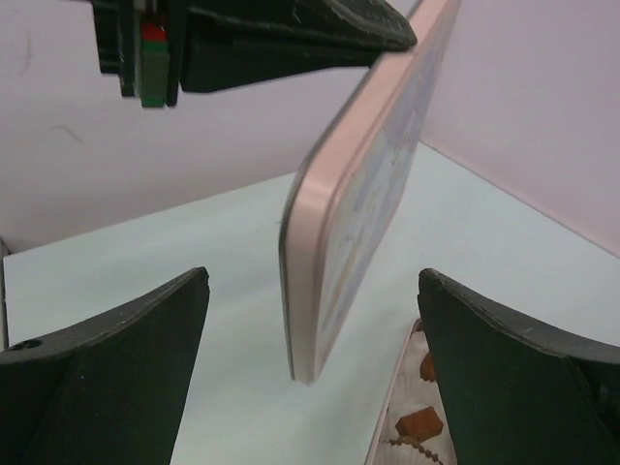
The z-distance from the camera to the surface at (44, 25) is 40.7 centimetres.
In this image, the depth of the surface at (416, 368) is roughly 35.7 centimetres.
The distance between the lens and the surface at (373, 403) is 34.4 centimetres.
With the surface at (139, 113) set to zero depth, the surface at (488, 27) sits at 9.0 centimetres.
The real-world distance between the surface at (373, 403) and the surface at (416, 368) is approximately 5.2 centimetres.
